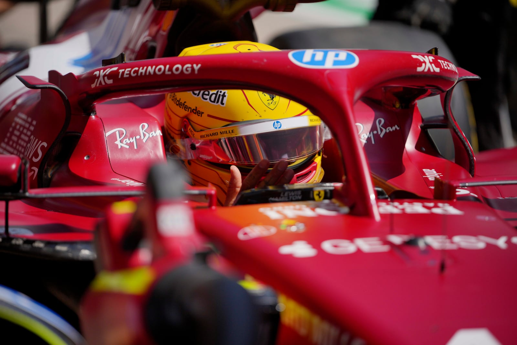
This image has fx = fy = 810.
[request] Estimate depth: the helmet visor at (255, 141).
a) 1.26 metres b) 0.73 metres
[reply] a
[request] I'm wondering how far the helmet visor at (255, 141) is from the yellow racing helmet at (240, 129).
a) 0.05 metres b) 0.03 metres c) 0.11 metres d) 0.07 metres
[reply] b
[request] Can you tell how far the yellow racing helmet at (240, 129) is from the camera?
a) 5.23 metres b) 2.56 metres c) 10.67 metres d) 1.26 metres
[reply] d
[request] Give the depth of the spot at (61, 163) relative to the camera.
a) 1.28 metres b) 2.82 metres
[reply] a
[request] What distance separates the spot at (320, 278) from the camera?
a) 0.86 metres b) 1.38 metres
[reply] a
